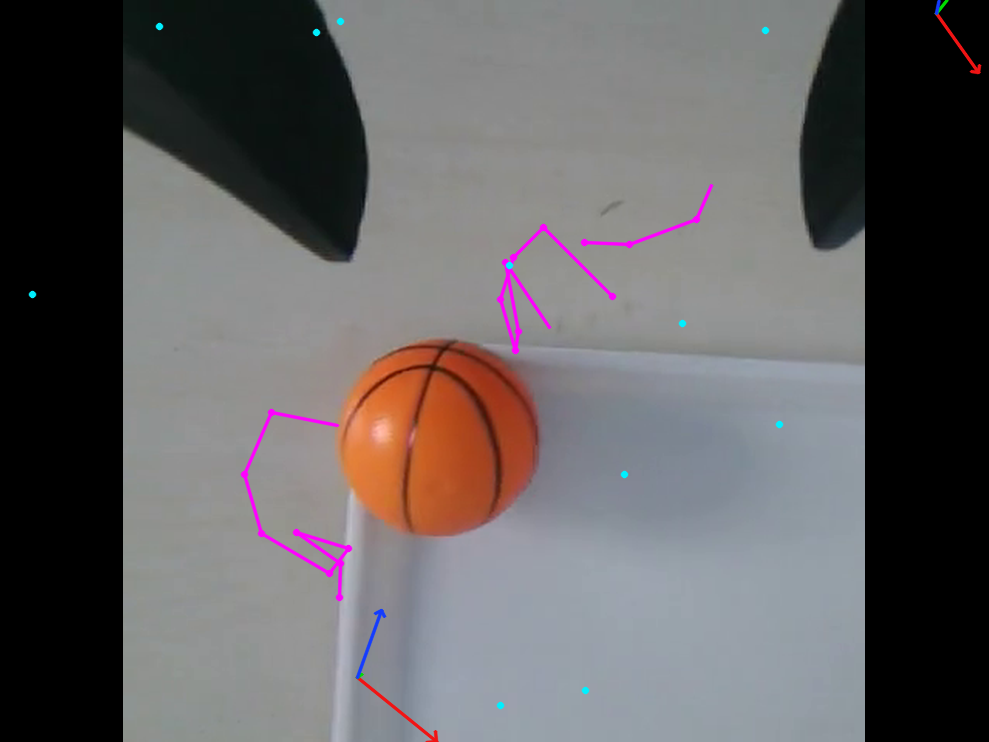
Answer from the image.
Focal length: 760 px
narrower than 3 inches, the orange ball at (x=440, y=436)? yes
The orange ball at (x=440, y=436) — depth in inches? 8.2
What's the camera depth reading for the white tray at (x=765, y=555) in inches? 11.4
